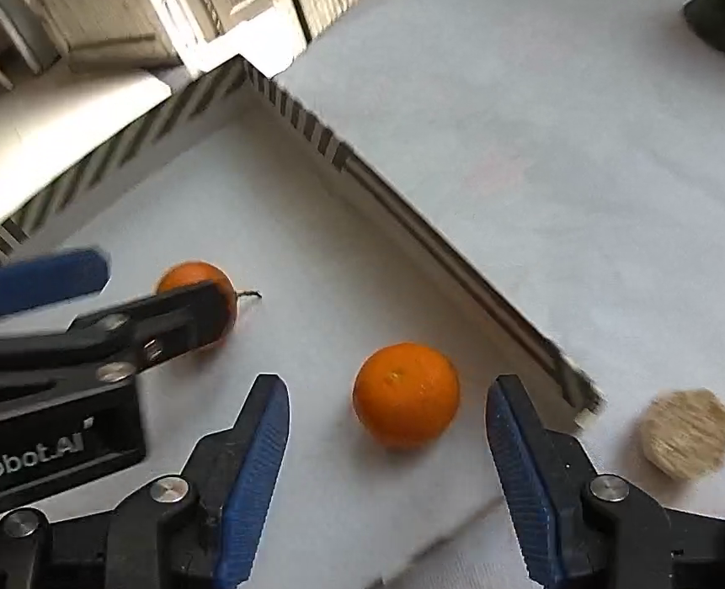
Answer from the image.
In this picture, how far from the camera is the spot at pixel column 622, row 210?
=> ~183 mm.
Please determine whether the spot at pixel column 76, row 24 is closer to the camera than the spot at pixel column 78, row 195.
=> No.
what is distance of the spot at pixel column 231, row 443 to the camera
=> ~93 mm.
